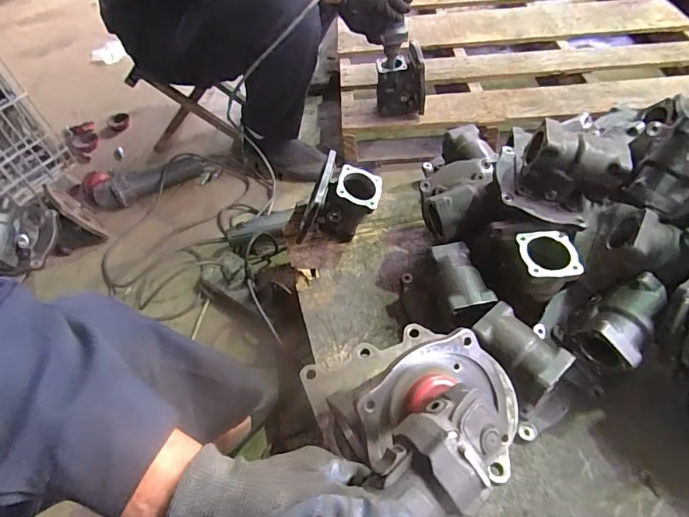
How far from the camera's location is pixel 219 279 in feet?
3.139

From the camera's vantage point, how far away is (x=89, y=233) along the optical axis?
1.063m

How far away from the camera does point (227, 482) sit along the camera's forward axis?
0.281m

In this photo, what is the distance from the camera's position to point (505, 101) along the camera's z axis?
120.1 centimetres

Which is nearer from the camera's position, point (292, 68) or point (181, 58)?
point (292, 68)

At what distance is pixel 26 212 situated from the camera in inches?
37.11

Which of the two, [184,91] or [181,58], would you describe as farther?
[184,91]

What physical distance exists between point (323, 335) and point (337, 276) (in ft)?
0.405

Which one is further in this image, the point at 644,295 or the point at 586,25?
the point at 586,25

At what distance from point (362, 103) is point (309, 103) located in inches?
9.77

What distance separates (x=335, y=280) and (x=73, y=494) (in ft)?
1.873

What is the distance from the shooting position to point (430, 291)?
777 millimetres

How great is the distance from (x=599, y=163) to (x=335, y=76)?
3.215 feet

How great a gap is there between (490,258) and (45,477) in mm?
616

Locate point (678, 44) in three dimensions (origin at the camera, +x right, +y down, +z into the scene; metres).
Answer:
(1.029, -0.658, 1.384)

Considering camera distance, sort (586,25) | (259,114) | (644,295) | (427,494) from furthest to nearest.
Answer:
(586,25)
(259,114)
(644,295)
(427,494)

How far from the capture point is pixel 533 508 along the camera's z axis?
0.575 metres

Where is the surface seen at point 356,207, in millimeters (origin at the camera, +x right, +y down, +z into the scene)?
(20, -88, 778)

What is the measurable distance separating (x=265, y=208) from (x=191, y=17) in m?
0.436

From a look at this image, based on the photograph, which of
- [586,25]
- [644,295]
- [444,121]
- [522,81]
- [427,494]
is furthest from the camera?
[586,25]

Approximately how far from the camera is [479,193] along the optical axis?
75.3 cm

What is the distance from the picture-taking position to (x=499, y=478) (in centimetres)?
46.4

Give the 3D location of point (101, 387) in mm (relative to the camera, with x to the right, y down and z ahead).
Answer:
(-161, 85, 297)
